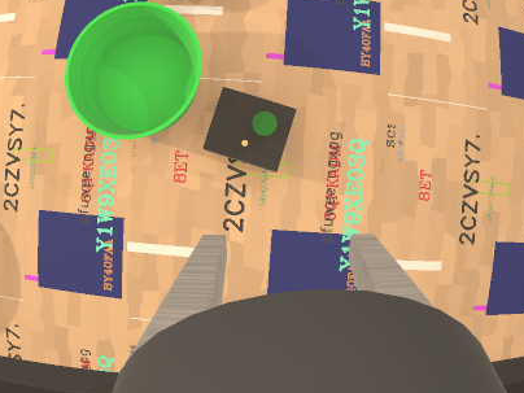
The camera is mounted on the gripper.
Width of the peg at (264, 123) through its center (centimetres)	2.2
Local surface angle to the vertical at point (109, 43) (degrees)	13
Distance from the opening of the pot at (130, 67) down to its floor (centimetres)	5.0
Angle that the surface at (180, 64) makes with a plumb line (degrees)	90
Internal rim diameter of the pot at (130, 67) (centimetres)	11.8
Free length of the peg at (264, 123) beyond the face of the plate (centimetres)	0.6
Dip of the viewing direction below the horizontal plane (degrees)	89
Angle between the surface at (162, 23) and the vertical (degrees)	12
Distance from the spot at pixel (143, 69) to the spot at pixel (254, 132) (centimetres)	12.9
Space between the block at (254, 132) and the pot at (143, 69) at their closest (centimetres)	2.1
